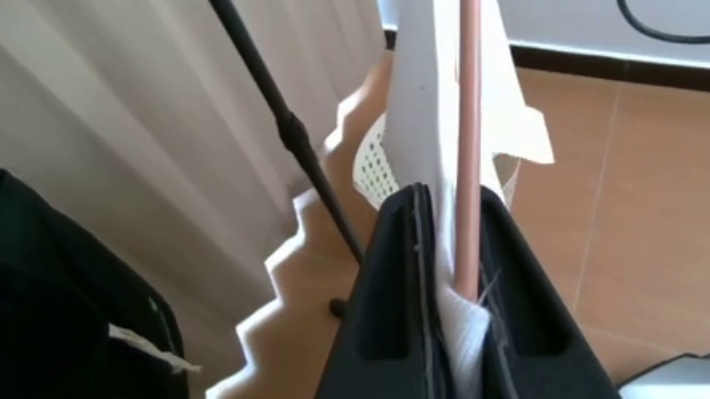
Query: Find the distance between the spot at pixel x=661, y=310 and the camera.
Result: Somewhere near 112.2 cm.
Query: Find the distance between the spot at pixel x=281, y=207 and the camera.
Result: Somewhere near 139.2 cm.
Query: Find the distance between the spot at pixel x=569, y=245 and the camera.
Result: Somewhere near 126.7 cm.
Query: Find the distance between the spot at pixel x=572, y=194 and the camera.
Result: Somewhere near 133.6 cm.
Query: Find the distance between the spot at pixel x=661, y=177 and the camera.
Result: Somewhere near 128.3 cm.
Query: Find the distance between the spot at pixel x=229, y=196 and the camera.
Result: Somewhere near 120.6 cm.
